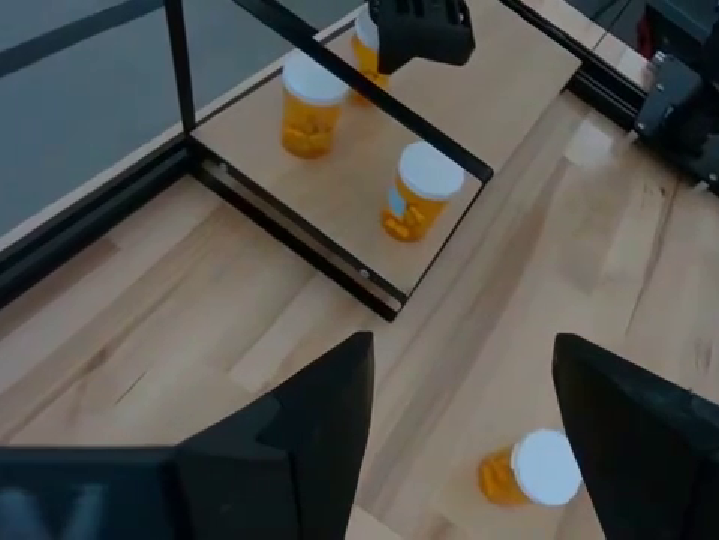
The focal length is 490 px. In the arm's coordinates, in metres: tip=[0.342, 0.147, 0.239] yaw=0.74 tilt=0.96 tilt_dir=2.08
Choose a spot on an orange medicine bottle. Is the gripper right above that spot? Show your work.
Orange medicine bottle: pixel (430, 179)
Where the gripper would land: (326, 508)
Gap right in the picture ≈ 0.031 m
Gap up in the picture ≈ 0.180 m
Picture right, in the arm's axes = (cos(yaw), sin(yaw)) = (cos(0.74), sin(0.74)) = (0.738, 0.674)
Picture up, in the arm's axes = (-sin(yaw), cos(yaw)) = (-0.674, 0.738)
Move = gap right × picture right + gap up × picture up = 0.031 × (0.738, 0.674) + 0.180 × (-0.674, 0.738) = (-0.098, 0.154) m
Goal = tip + move = (0.342, 0.147) + (-0.098, 0.154) = (0.244, 0.301) m
Distance to move = √((-0.098)² + 0.154²) = 0.183 m
Lined up (within 0.02 m)? 0.183 ≥ 0.02, so no
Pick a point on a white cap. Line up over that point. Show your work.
White cap: pixel (542, 458)
Where the gripper would land: (326, 508)
Gap right in the picture ≈ 0.122 m
Gap up in the picture ≈ 0.025 m
Picture right, in the arm's axes = (cos(yaw), sin(yaw)) = (cos(0.74), sin(0.74)) = (0.738, 0.674)
Picture up, in the arm's axes = (-sin(yaw), cos(yaw)) = (-0.674, 0.738)
Move = gap right × picture right + gap up × picture up = 0.122 × (0.738, 0.674) + 0.025 × (-0.674, 0.738) = (0.073, 0.101) m
Goal = tip + move = (0.342, 0.147) + (0.073, 0.101) = (0.415, 0.248) m
Distance to move = √(0.073² + 0.101²) = 0.125 m
Lined up already (within 0.02 m)? 0.125 ≥ 0.02, so no
